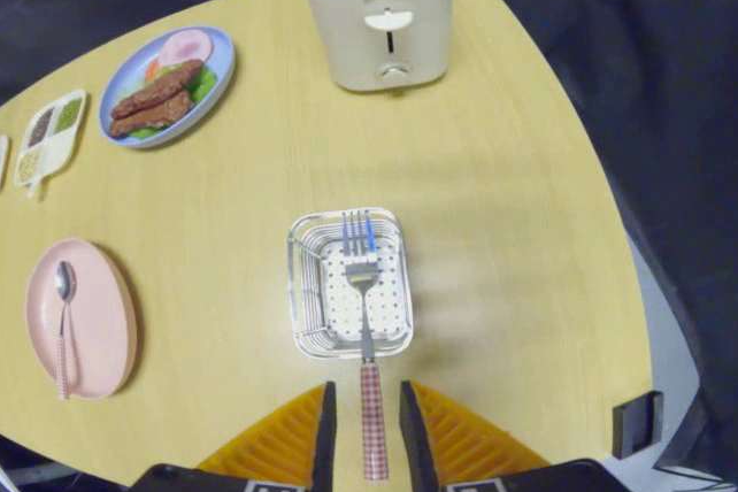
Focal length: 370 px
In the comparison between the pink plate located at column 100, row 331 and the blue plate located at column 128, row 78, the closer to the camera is the pink plate.
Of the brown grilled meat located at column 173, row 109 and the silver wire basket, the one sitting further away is the brown grilled meat.
